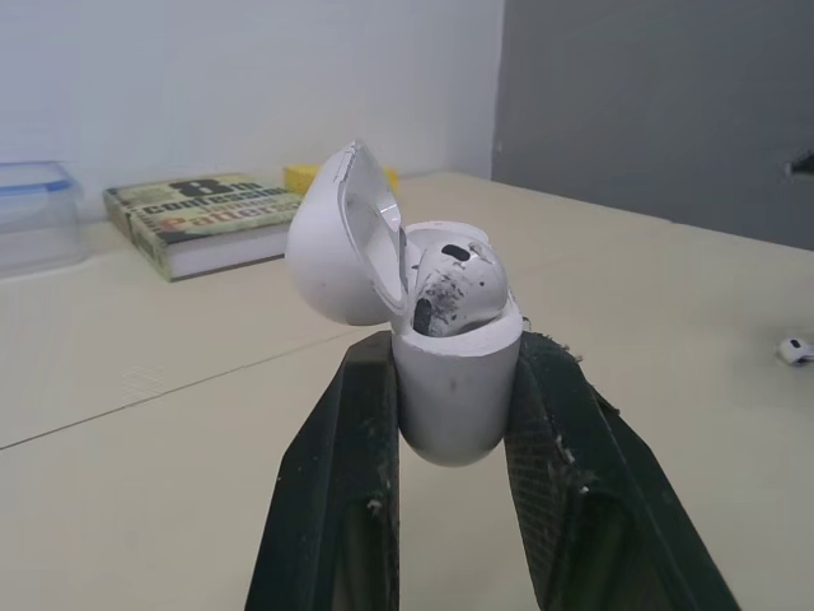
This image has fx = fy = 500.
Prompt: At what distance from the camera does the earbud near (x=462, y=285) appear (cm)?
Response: 7cm

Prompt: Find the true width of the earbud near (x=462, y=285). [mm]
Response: 14mm

